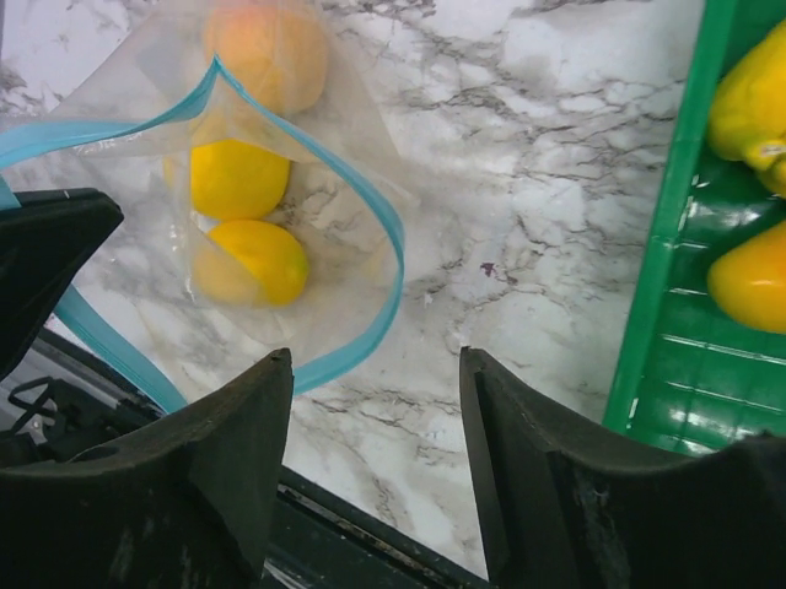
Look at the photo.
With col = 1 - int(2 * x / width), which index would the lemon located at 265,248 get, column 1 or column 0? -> Column 1.
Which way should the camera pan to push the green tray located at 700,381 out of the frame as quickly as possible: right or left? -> Left.
